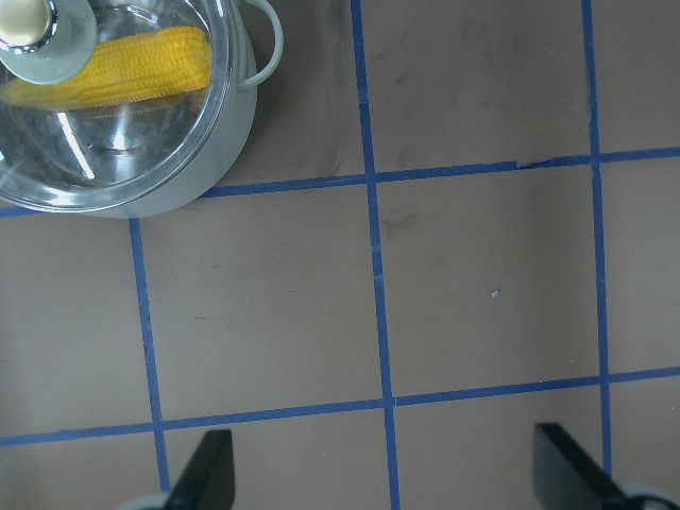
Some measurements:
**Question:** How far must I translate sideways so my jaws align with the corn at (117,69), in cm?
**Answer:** That's 19.5 cm left.

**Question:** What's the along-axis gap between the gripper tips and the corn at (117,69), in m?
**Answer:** Estimated 0.255 m.

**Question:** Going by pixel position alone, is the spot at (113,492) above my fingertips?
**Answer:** No.

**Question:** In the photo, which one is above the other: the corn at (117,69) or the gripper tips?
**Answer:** In the photo, the corn at (117,69) is above the gripper tips.

